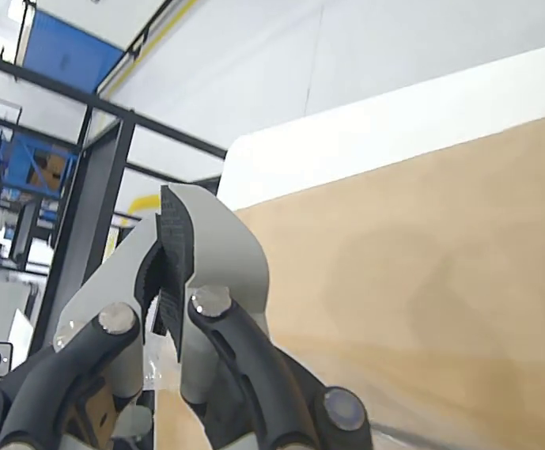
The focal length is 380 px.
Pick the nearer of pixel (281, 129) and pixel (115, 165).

pixel (281, 129)

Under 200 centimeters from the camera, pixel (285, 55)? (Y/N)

Y

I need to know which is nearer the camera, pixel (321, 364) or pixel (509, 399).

pixel (509, 399)

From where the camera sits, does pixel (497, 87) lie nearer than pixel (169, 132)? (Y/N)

Y

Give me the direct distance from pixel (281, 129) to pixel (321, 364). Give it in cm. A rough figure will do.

~40 centimeters

